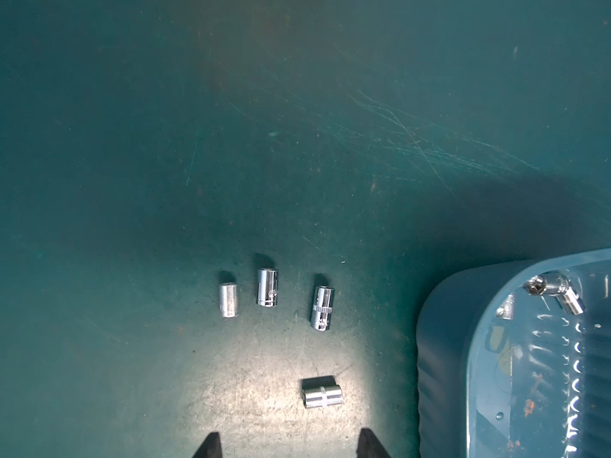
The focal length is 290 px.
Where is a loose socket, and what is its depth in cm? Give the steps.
Pixel: (322, 392)
Edge pixels: (304, 400), (342, 393)
Size in the image = sqrt((342 - 304)^2 + (400 - 393)^2) = 39 px
Actual size: about 2.5 cm
Distance = focal length * actual size / size in the image = 290 * 2.5 / 39 = 18.6 cm
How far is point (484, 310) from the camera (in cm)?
13.6
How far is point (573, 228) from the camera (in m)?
0.214
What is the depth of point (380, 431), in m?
0.207
